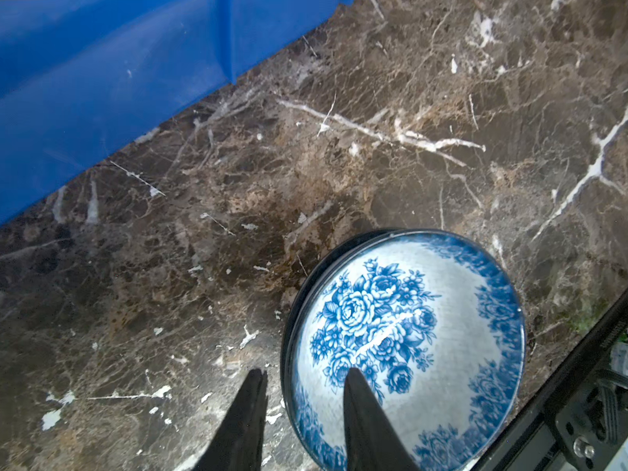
Give the depth of pixel (104, 371) relative to the camera. In cm, please.
Answer: 15 cm
Let me know the depth of pixel (210, 431). In cm, please.
Answer: 16 cm
How far into the scene is pixel (466, 25), counting from the camera? In cm, please.
Answer: 23 cm
